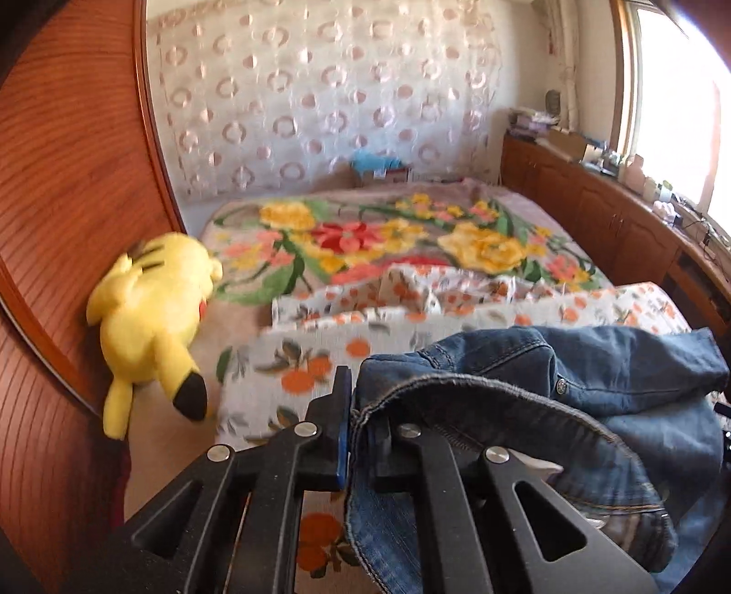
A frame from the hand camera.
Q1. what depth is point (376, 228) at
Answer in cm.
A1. 89 centimeters

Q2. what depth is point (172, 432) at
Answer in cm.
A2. 35 centimeters

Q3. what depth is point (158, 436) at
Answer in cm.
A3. 34 centimeters

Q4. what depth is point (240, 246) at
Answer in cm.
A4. 77 centimeters

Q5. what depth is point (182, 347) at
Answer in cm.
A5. 37 centimeters

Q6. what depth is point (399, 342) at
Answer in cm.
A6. 23 centimeters

